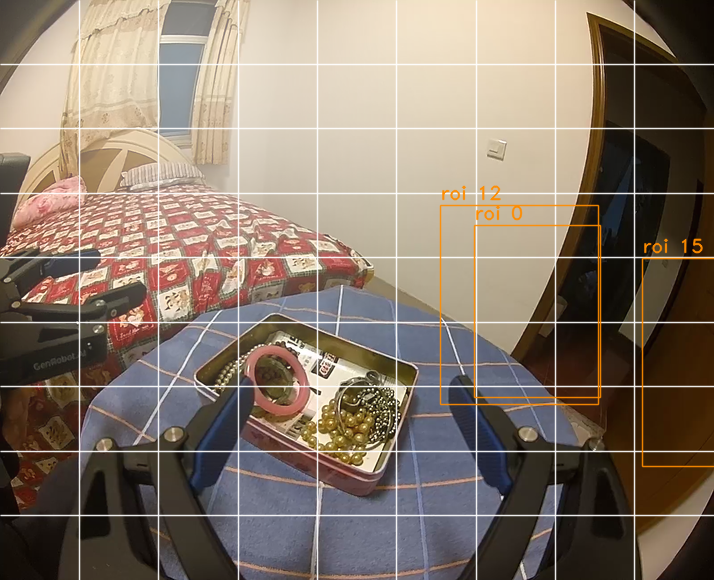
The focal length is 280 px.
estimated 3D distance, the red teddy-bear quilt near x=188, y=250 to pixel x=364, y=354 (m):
0.50
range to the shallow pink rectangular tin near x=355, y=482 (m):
0.19
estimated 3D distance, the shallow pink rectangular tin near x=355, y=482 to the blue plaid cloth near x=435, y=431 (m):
0.12
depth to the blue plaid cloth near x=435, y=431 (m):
0.27
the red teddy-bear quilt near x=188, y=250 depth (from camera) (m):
0.56
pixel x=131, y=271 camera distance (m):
0.44
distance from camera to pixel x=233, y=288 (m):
0.48
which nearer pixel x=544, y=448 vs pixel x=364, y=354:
pixel x=544, y=448
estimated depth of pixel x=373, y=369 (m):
0.33
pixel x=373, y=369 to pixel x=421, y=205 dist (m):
1.29
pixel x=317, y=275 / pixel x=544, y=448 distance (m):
0.57
